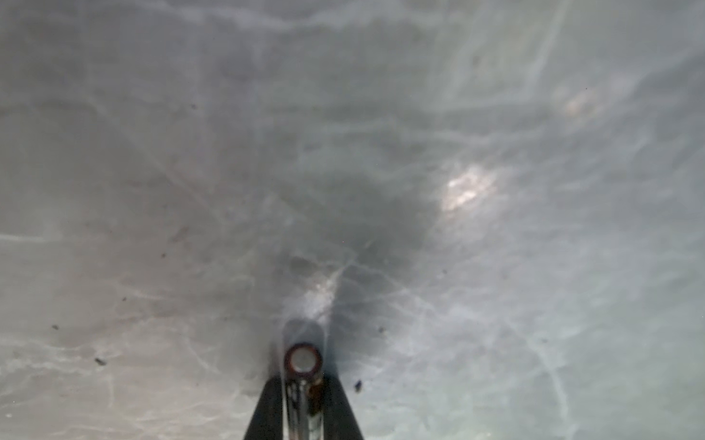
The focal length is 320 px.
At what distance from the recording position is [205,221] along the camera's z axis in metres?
0.067

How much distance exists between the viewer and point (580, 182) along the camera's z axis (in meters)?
0.066

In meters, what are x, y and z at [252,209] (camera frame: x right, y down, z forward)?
(-0.021, -0.002, 0.066)

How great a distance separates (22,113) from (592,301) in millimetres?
125

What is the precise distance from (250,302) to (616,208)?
0.260 feet

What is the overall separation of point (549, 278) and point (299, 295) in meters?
0.056

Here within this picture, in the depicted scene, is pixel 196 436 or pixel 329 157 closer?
pixel 329 157

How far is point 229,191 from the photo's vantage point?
64mm

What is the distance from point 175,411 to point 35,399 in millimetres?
50

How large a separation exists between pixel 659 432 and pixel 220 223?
0.135 metres

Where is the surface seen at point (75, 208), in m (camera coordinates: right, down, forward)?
(-0.062, -0.002, 0.064)

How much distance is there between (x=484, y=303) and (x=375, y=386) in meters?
0.039

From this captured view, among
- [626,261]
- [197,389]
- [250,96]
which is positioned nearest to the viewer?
[250,96]

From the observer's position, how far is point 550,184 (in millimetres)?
66

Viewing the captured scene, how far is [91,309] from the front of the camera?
79 millimetres

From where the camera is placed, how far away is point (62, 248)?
0.069 meters

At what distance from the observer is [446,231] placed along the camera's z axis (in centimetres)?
7.0

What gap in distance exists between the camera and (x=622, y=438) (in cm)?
10.9

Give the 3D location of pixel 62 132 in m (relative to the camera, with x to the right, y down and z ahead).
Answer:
(-0.057, -0.016, 0.056)

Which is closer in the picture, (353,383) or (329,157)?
(329,157)

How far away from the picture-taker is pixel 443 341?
3.43 inches

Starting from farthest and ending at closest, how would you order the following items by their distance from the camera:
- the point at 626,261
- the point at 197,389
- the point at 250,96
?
1. the point at 197,389
2. the point at 626,261
3. the point at 250,96

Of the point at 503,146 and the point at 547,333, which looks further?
the point at 547,333
